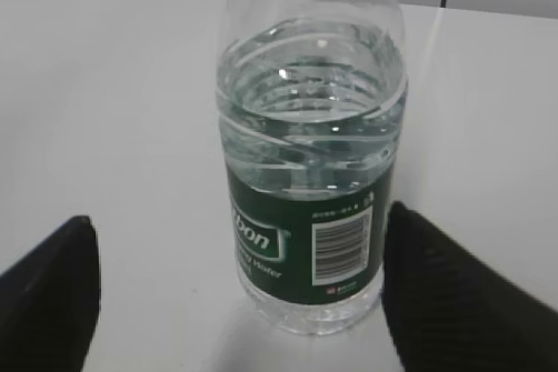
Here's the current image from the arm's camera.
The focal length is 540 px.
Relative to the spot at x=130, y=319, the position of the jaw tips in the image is higher.
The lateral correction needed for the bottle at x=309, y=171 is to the right.
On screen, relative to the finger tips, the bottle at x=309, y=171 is higher.
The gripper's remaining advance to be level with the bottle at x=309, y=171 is 1.5 inches.
